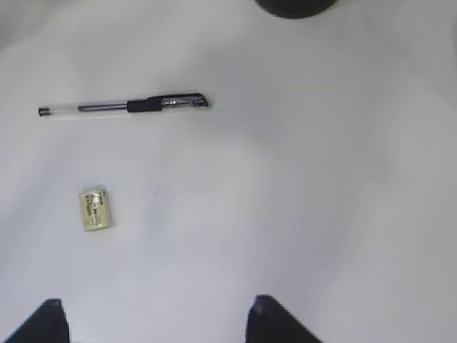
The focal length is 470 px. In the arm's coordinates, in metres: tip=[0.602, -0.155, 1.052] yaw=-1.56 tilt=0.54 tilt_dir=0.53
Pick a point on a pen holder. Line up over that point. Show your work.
Pen holder: at (295, 11)
Going straight down, the gripper lands at: (240, 253)
Gap right in the picture ≈ 0.042 m
Gap up in the picture ≈ 0.187 m
Picture right, in the arm's axes = (cos(yaw), sin(yaw)) = (cos(-1.56), sin(-1.56)) = (0.011, -1.000)
Picture up, in the arm's axes = (-sin(yaw), cos(yaw)) = (1.000, 0.011)
Move = gap right × picture right + gap up × picture up = 0.042 × (0.011, -1.000) + 0.187 × (1.000, 0.011) = (0.187, -0.040) m
Goal = tip + move = (0.602, -0.155) + (0.187, -0.040) = (0.789, -0.195) m
Length of the move = √(0.187² + (-0.040)²) = 0.191 m
Lined up to begin with (within 0.02 m)? 0.191 ≥ 0.02, so no
